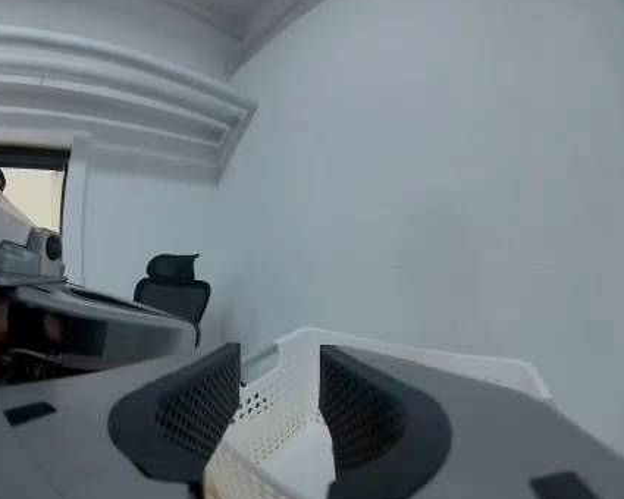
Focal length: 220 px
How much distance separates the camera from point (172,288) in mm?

1020

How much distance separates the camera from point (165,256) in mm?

1068

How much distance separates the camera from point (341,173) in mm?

900

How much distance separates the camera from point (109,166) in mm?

979

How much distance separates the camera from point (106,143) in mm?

937

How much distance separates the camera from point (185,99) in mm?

1029

